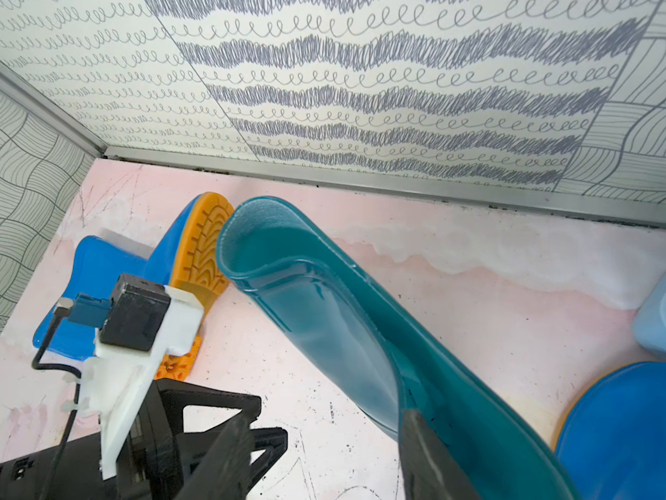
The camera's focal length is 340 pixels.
Q1. Say the depth of the surface at (372, 89). Report lengths in m.
A1. 0.330

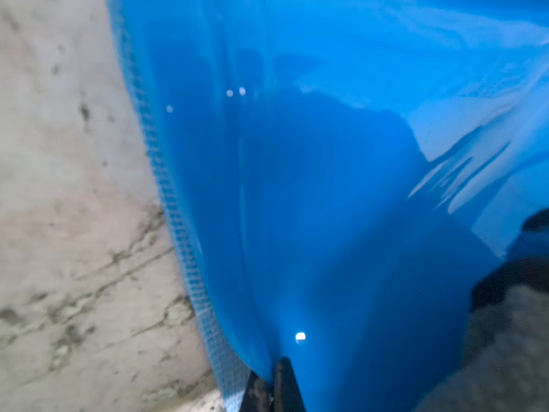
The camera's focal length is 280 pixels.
Q2. Say the depth of the surface at (288, 330). Report lengths in m.
A2. 0.096

